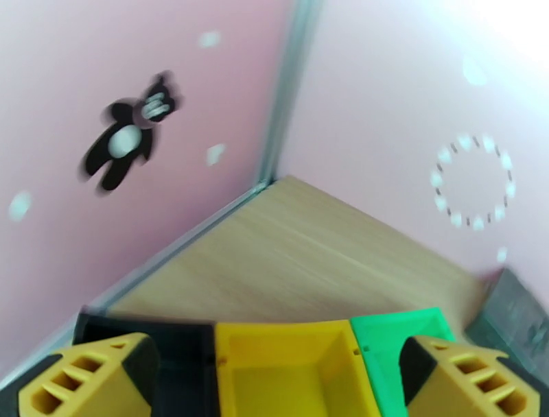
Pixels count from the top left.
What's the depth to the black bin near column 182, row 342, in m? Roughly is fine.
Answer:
Close to 0.22m.
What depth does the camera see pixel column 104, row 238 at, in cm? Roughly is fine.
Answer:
I'd estimate 31cm.
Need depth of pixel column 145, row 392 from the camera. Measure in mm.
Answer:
It's 77mm away.
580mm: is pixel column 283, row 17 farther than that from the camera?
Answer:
nope
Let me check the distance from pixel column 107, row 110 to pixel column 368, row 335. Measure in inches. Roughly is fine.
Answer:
Best guess: 13in.
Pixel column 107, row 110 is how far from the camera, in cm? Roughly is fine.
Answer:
Depth: 24cm.
